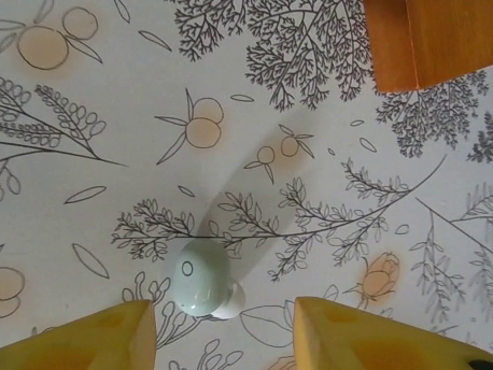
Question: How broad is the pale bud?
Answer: I'd put it at 0.8 in.

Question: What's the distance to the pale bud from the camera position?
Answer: Approximately 4.5 in.

